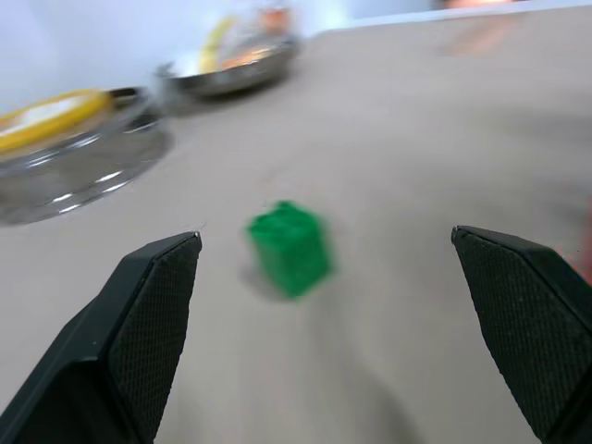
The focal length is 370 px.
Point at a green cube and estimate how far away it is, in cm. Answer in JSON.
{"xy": [291, 248], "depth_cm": 17.8}
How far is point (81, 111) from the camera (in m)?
0.407
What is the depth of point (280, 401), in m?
0.148
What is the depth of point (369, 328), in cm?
16.6
